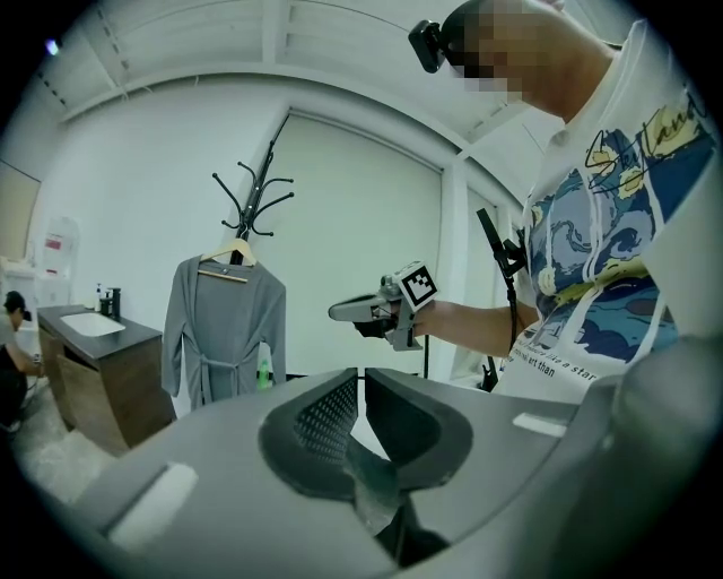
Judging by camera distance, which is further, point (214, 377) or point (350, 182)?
point (350, 182)

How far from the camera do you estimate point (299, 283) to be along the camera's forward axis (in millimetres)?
1023

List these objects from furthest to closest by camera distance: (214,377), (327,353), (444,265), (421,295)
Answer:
(444,265)
(327,353)
(214,377)
(421,295)

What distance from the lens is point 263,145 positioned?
33.77 inches

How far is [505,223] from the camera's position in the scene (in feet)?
5.367

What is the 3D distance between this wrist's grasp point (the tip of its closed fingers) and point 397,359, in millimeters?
1265

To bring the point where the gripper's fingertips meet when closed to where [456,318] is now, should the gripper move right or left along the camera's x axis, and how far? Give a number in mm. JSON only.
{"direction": "right", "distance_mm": 172}

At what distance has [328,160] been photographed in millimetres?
1075

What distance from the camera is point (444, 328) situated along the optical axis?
0.301 metres

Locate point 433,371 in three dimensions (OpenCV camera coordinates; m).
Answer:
(0.582, 0.683, 1.256)

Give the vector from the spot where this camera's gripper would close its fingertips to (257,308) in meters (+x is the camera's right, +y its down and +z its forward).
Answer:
(-0.396, 0.021, 0.460)

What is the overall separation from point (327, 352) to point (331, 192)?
108.6 centimetres

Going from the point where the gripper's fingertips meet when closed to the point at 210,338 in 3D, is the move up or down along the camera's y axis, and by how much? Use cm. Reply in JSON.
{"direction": "down", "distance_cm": 13.1}

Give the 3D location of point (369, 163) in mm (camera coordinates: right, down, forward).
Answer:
(63, -995, 1183)

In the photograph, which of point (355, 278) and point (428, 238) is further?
point (428, 238)

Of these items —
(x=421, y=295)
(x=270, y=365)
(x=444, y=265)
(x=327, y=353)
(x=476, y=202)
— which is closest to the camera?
(x=421, y=295)

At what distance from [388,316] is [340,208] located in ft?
3.391

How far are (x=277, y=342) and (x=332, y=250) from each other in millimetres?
681

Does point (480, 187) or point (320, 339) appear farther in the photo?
point (480, 187)

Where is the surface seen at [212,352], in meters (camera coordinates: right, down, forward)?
(-0.544, 0.234, 0.484)

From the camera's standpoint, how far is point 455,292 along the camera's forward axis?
1277 millimetres

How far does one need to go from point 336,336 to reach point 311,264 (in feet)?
1.630

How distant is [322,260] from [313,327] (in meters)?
0.430

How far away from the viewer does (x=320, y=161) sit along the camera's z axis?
1056mm

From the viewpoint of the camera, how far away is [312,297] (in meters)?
1.047

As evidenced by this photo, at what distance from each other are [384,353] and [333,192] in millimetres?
1212

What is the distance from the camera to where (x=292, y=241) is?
1.006 meters
